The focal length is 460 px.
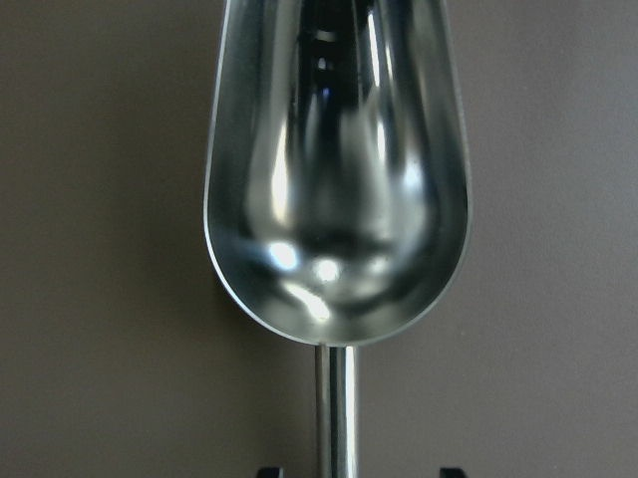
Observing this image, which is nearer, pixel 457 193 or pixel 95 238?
pixel 457 193

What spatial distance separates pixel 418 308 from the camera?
18.6 centimetres

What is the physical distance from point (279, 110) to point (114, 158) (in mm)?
82

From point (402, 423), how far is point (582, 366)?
0.09 meters

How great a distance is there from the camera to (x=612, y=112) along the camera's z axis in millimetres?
209

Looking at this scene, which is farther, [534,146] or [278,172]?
[534,146]

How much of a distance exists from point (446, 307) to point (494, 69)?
0.11 metres

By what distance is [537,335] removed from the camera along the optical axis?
0.21m

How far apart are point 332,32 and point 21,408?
0.22m

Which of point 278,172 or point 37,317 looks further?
point 37,317

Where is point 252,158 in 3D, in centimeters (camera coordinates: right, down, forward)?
(-2.7, -3.1, 18.1)

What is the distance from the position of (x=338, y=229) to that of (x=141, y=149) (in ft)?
0.33

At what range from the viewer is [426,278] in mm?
186

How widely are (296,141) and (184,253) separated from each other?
0.246ft

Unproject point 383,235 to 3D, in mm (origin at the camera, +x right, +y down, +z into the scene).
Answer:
(25, -1, 180)

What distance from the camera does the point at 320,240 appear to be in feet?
0.59

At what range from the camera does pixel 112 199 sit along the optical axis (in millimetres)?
209

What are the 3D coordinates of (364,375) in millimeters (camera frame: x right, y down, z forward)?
(20, 64, 213)

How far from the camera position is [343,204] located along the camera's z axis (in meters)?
0.18

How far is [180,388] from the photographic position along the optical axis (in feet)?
0.70

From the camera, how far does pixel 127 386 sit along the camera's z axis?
212 millimetres
